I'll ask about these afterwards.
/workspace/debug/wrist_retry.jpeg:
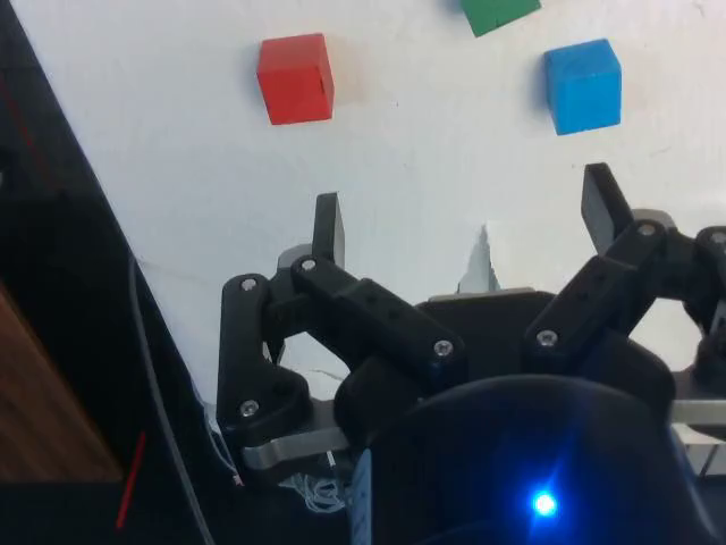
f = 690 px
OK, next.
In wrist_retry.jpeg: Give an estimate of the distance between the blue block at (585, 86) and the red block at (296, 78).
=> 21.9 cm.
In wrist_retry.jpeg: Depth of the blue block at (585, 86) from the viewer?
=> 52.7 cm.
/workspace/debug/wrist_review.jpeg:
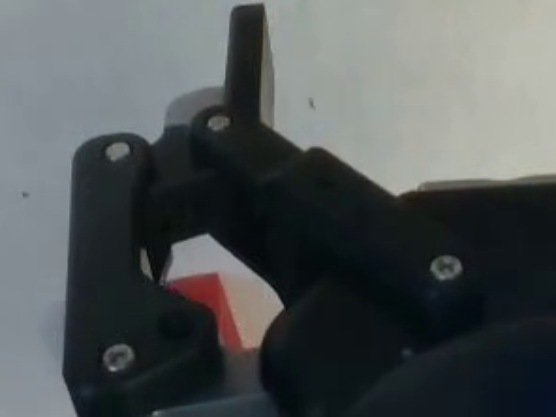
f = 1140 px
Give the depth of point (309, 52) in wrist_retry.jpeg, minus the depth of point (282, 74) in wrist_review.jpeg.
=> 13.3 cm.
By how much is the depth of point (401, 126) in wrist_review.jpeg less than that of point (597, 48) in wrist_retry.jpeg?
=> 12.3 cm.
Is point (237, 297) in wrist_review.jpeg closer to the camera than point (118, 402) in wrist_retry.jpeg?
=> Yes.
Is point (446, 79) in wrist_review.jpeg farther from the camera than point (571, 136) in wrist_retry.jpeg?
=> No.
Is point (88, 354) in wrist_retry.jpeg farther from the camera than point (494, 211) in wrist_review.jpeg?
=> Yes.
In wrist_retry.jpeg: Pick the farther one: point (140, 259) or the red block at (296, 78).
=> Point (140, 259).
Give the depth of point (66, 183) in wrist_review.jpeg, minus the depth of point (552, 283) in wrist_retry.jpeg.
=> -31.9 cm.
